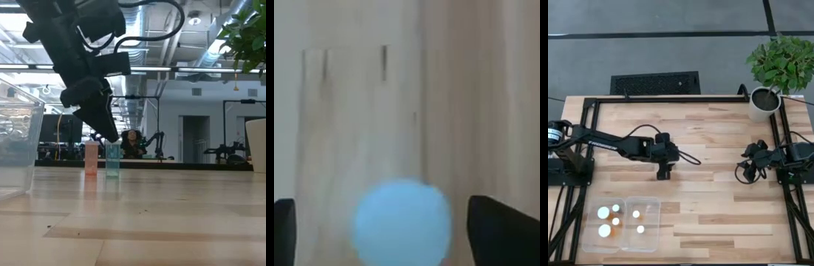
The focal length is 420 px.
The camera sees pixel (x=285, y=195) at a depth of 17.8 cm.
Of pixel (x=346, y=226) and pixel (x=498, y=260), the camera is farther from pixel (x=346, y=226).
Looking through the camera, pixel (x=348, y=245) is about 17.1 cm away.
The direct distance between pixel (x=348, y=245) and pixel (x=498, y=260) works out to 9.3 cm.
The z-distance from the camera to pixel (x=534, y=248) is 7.8 cm.
